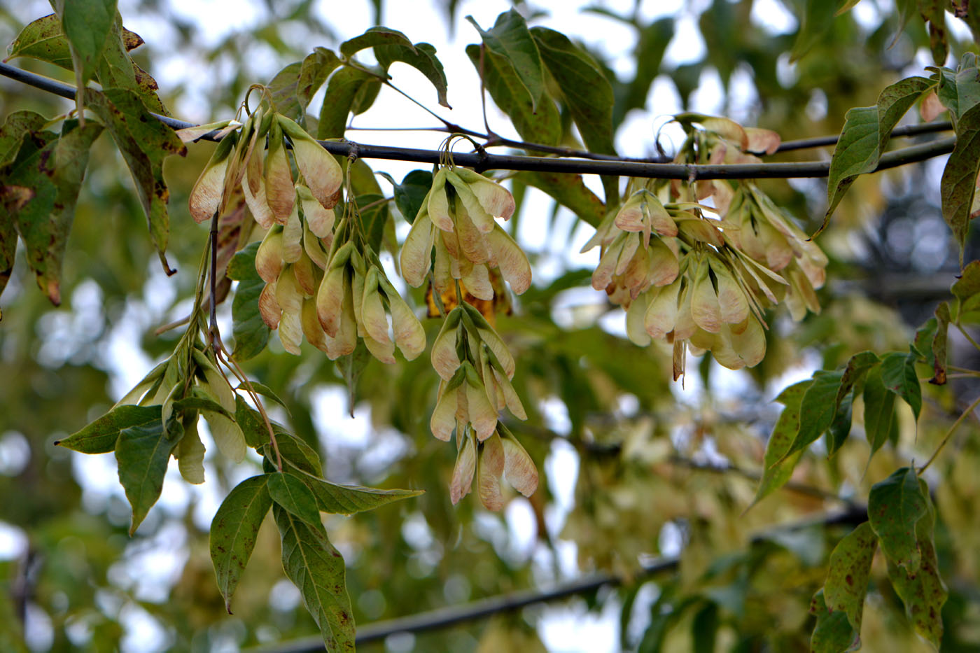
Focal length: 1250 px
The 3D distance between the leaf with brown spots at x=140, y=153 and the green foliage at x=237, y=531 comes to 0.130 meters.
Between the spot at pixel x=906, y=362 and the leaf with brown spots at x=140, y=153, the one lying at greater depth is the spot at pixel x=906, y=362.
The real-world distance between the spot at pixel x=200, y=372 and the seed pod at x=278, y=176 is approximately 0.077 meters.
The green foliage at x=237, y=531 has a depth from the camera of 0.425 meters.
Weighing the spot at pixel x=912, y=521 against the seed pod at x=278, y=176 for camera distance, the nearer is the seed pod at x=278, y=176.
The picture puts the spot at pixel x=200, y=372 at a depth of 0.439 meters.
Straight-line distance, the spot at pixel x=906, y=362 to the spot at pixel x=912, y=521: 0.062 meters.
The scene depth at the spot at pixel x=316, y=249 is 0.436 meters.
